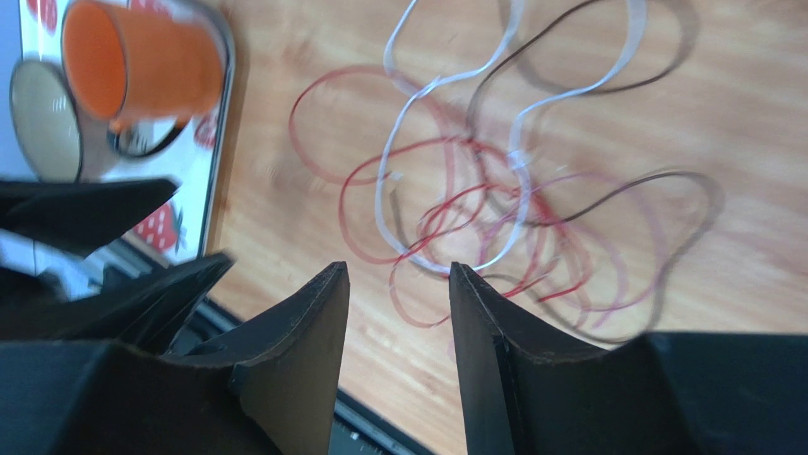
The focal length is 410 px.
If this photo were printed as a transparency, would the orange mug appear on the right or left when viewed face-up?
left
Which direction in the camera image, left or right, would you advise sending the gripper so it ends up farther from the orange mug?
right
